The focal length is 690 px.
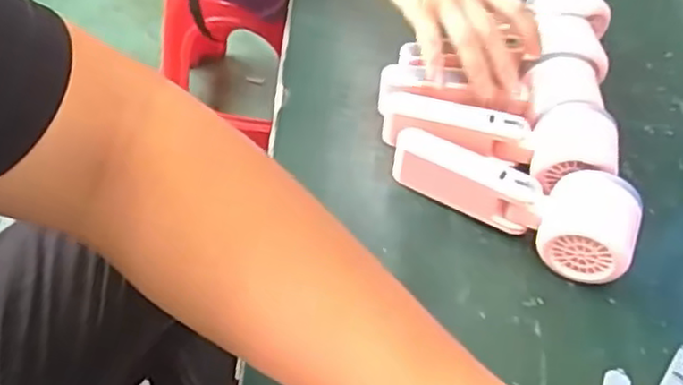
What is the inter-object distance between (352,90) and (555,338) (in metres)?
0.253

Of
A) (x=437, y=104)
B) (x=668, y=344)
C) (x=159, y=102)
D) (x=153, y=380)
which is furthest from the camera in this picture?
(x=153, y=380)

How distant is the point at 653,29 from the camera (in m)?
0.666

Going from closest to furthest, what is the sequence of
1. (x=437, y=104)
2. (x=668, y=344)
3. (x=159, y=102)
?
(x=159, y=102)
(x=668, y=344)
(x=437, y=104)

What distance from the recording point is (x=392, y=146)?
536mm

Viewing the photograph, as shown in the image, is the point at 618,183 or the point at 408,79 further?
the point at 408,79

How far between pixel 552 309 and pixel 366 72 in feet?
0.815

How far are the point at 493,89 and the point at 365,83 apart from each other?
110 millimetres

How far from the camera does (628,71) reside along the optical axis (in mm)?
625

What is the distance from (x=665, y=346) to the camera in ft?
1.460

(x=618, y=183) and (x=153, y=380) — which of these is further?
(x=153, y=380)

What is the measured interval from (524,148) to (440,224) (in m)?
0.083

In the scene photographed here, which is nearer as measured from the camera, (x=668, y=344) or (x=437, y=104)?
(x=668, y=344)

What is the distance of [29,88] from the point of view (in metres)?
0.273

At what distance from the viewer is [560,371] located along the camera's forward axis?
42.8 cm

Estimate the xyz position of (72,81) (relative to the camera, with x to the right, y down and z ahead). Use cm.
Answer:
(-11.2, -4.6, 28.2)

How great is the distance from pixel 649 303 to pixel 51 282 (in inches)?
17.14

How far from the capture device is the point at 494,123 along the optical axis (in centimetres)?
50.1

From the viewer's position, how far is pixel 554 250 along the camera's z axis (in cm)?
45.8

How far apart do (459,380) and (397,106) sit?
0.257 metres

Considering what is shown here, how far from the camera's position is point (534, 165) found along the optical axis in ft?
1.648

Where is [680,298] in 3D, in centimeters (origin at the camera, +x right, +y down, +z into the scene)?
(22.7, 7.1, 47.1)

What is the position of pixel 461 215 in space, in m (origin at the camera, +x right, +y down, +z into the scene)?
(0.086, 0.016, 0.494)
